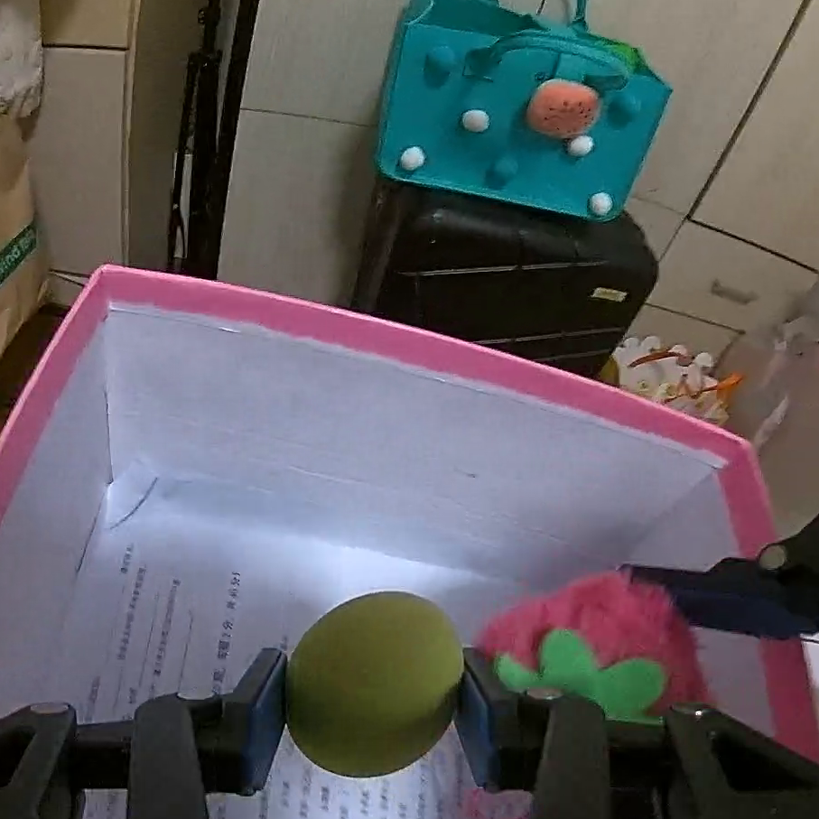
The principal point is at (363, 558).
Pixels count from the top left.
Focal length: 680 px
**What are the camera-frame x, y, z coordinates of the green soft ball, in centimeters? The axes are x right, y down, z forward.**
(0.2, 3.1, 12.4)

